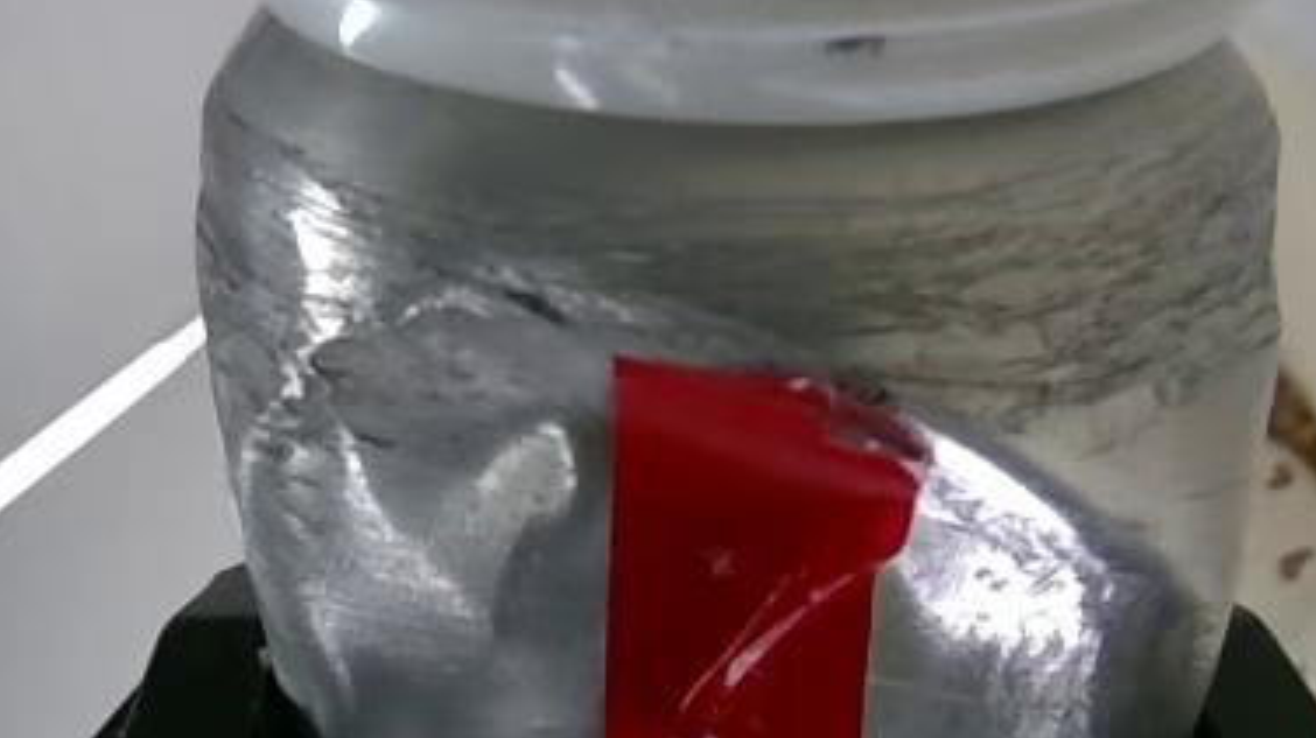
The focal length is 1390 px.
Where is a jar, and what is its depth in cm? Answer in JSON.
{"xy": [740, 183], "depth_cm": 5.5}
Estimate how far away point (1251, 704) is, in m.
0.069
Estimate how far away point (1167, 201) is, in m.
0.058
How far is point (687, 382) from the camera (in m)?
0.055
